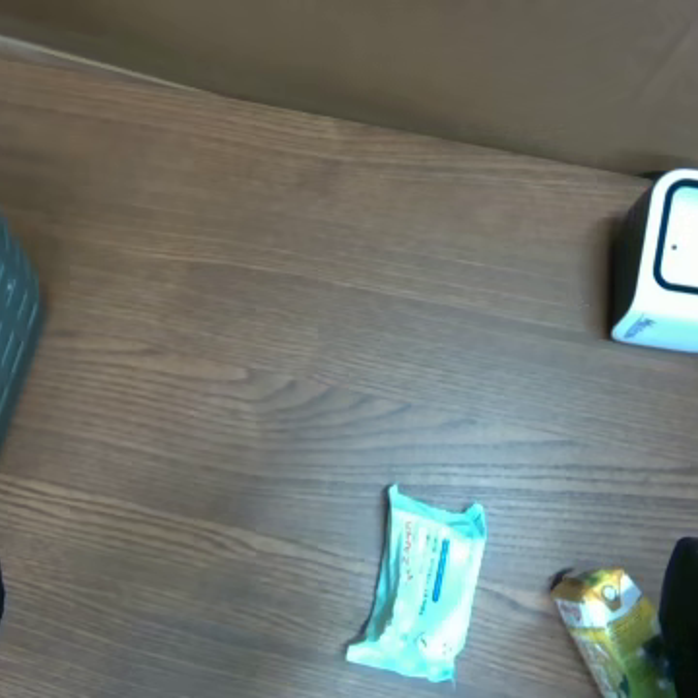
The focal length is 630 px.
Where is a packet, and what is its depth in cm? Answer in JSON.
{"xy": [410, 646], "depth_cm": 42.9}
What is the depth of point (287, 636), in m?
0.456
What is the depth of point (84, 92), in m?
0.597
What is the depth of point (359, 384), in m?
0.513
